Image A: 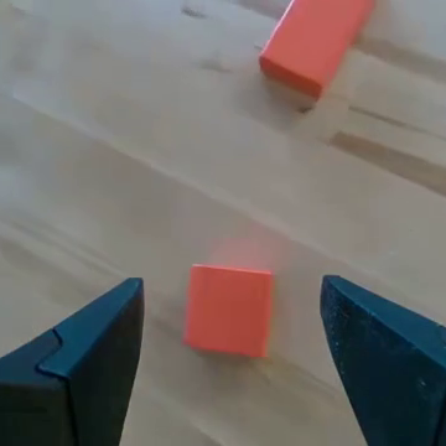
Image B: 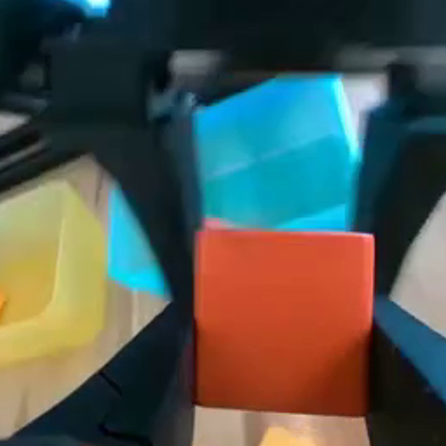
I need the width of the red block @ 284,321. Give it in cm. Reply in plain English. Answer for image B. Approximately 3 centimeters.
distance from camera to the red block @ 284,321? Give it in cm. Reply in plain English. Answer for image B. Depth: 10 centimeters.
